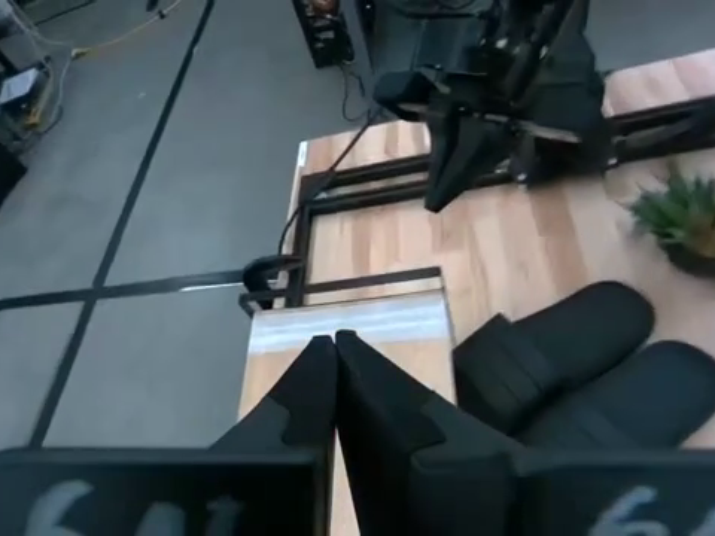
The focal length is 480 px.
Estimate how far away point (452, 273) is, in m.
0.64
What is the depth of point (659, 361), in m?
0.47
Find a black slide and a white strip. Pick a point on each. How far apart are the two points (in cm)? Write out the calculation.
Black slide: at (651, 401), depth ≈ 44.7 cm
White strip: at (402, 319), depth ≈ 45.6 cm
Offset in the image plane ≈ 24.4 cm
Depth offset = 45.6 - 44.7 = 0.9 cm
Straight-line distance = √(offset in the image plane² + depth offset²) = √(24.4² + 0.9²) = 24.4 cm
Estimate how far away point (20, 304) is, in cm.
243.1
